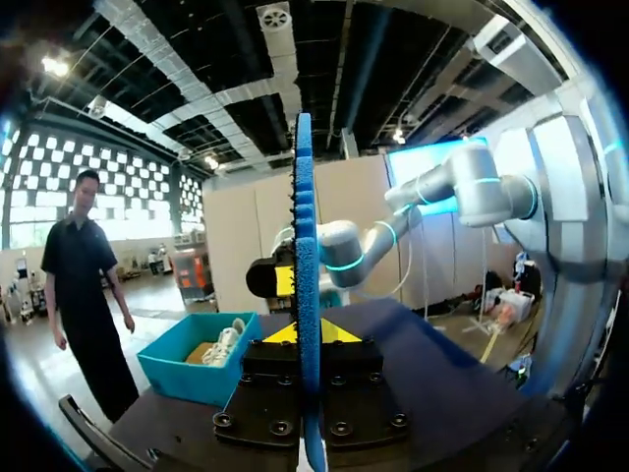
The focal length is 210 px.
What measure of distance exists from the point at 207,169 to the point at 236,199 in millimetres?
6850

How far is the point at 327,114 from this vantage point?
20.178 feet

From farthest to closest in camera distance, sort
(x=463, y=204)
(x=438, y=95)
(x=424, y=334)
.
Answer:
(x=438, y=95)
(x=424, y=334)
(x=463, y=204)

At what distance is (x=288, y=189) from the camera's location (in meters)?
2.37

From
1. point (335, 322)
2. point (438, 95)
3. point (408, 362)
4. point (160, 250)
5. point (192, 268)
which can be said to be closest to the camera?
point (408, 362)

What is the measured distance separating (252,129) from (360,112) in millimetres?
3817

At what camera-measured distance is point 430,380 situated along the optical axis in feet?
1.24

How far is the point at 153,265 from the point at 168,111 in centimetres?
524.0

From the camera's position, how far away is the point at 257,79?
383.7cm

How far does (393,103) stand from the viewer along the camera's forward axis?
16.408 feet

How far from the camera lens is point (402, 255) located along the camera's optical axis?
2127mm

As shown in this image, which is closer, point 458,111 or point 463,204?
point 463,204

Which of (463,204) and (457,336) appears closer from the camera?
(463,204)

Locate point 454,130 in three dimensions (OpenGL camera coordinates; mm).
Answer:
(5681, 4437, -5996)

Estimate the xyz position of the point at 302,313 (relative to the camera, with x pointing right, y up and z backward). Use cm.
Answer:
(-0.4, -2.5, -7.0)

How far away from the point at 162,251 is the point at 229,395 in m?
8.04

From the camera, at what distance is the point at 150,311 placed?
3.17m

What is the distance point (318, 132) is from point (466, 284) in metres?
7.10

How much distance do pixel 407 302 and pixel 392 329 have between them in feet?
5.64

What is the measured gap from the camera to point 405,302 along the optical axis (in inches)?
85.54

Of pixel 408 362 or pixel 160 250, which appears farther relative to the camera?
pixel 160 250

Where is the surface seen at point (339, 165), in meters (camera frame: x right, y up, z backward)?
(0.296, 0.830, -2.174)

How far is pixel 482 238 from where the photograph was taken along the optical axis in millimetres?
2057
